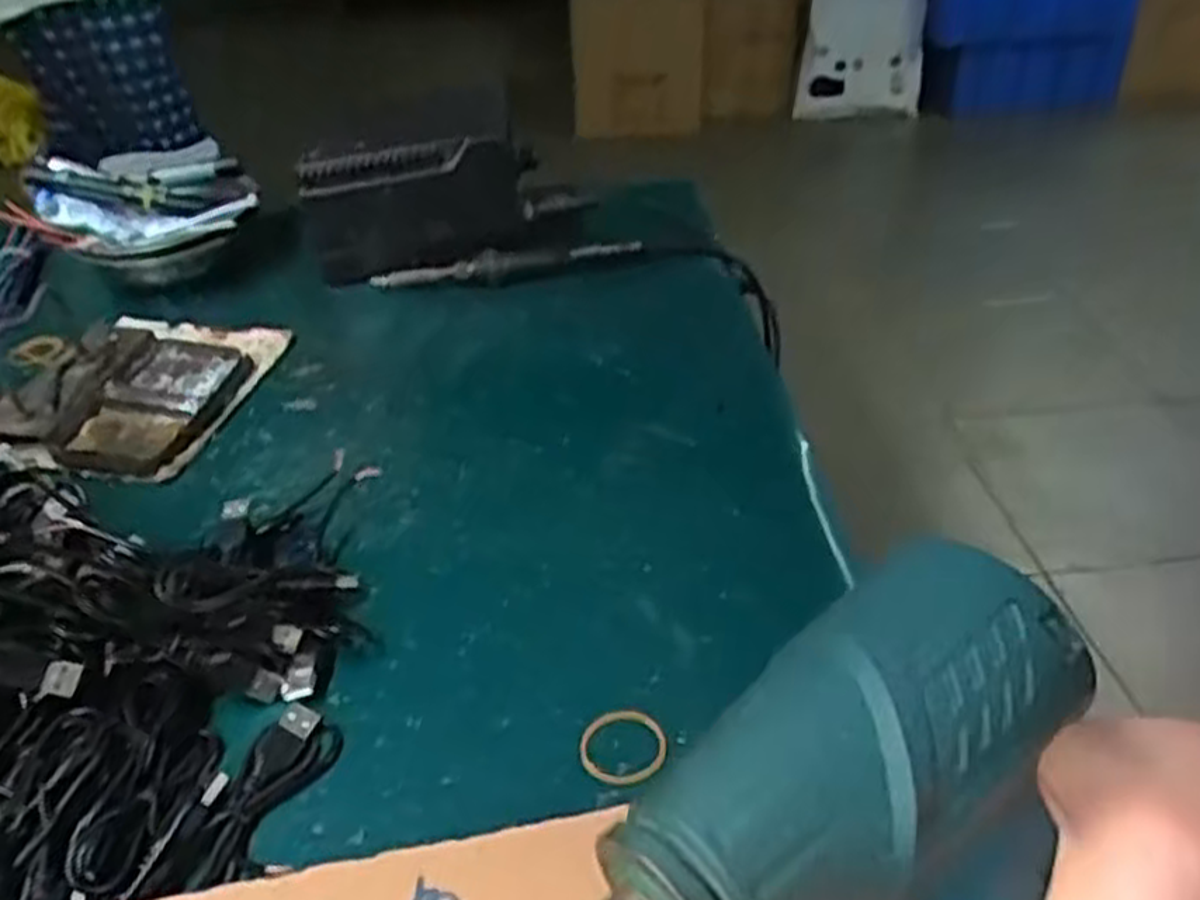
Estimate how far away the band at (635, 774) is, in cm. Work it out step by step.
Endpoints: (578, 748), (667, 748)
Physical size ≈ 3.3 cm
Size in pixels = 667 - 578 = 89 px
Focal length ≈ 1030 px
Distance = focal length × physical size / size in pixels = 1030 × 3.3 / 89 = 38.2 cm
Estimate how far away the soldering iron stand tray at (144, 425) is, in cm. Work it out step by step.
Endpoints: (55, 455), (291, 331)
Physical size ≈ 15.3 cm
Size in pixels = √((291 - 55)² + (455 - 331)²) = 267 px
Distance = focal length × physical size / size in pixels = 1030 × 15.3 / 267 = 59.0 cm
